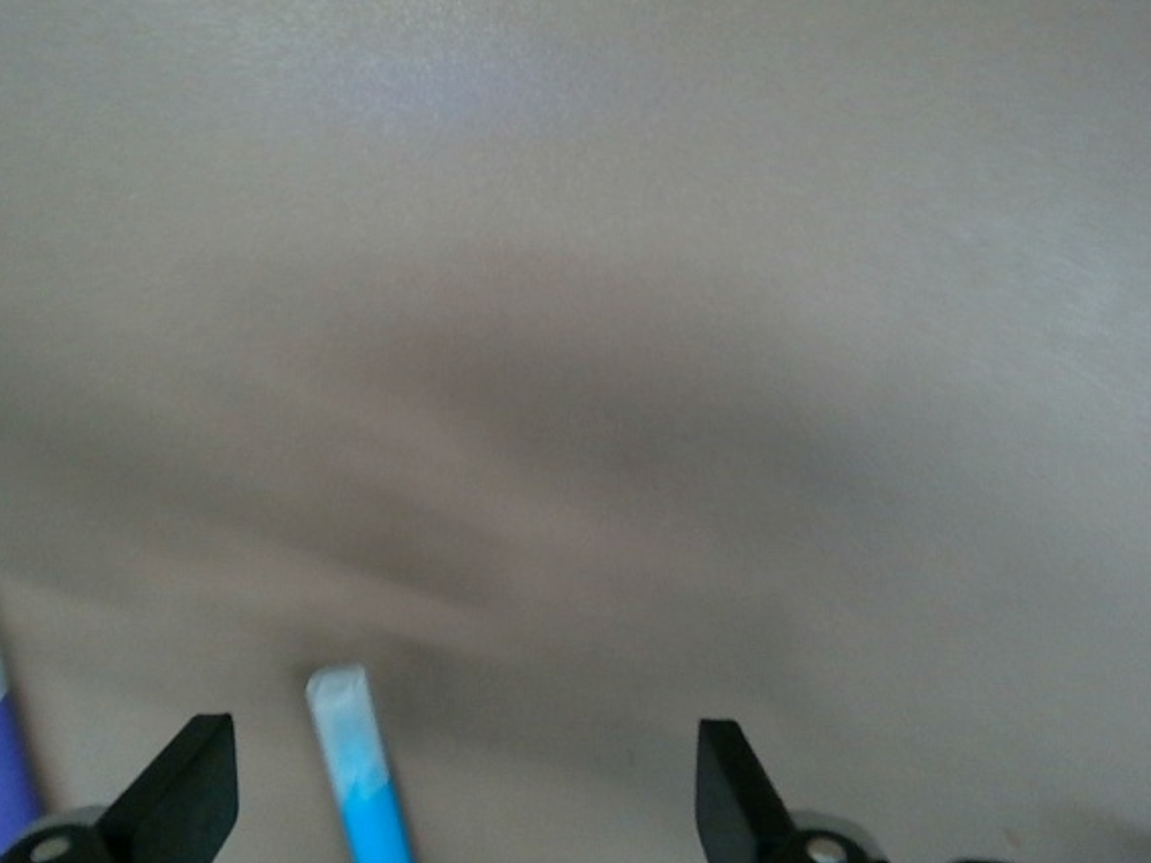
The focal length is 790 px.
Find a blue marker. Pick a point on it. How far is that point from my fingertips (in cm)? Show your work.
Where the fingertips would meet: at (475, 738), depth ~ 16.4 cm
Blue marker: at (369, 795), depth ~ 21.6 cm
Ahead = object depth - fingertip depth = 21.6 - 16.4 = 5.2 cm
Right of the fingertips ~ -3.3 cm
Down from the fingertips ~ 3.5 cm
Distance = sqrt(ahead**2 + right**2 + down**2) = sqrt(5.2**2 + (-3.3)**2 + 3.5**2) = 7.1 cm
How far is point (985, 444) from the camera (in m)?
0.193
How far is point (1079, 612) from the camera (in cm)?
21.1
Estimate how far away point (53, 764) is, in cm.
21.8
